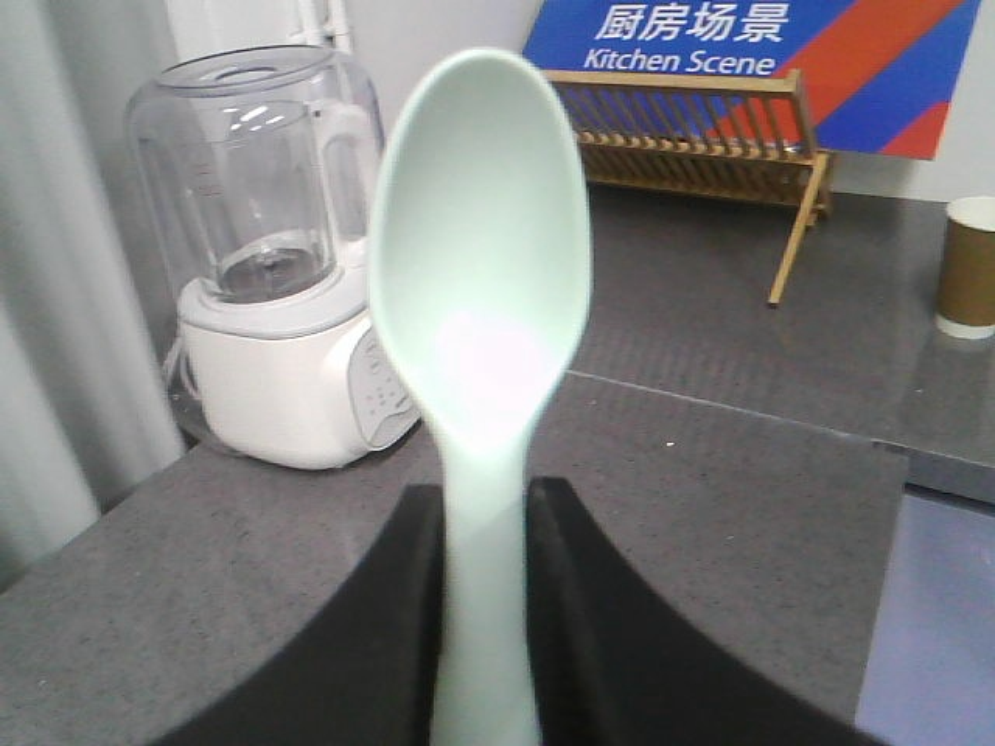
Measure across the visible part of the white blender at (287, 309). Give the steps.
True span ≈ 39.8 cm
Endpoints: (240, 52), (316, 467)
Span in pixels = √((316 − 240)² + (467 − 52)²) = 422 px
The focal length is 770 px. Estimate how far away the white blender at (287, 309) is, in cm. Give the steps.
Distance = focal length × true span / span in pixels = 770 × 39.8 / 422 = 72.6 cm
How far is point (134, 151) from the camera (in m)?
0.672
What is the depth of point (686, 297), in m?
0.988
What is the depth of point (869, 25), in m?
0.971
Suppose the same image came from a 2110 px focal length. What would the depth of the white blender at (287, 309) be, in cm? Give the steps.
Distance = focal length × true span / span in pixels = 2110 × 39.8 / 422 = 199.0 cm
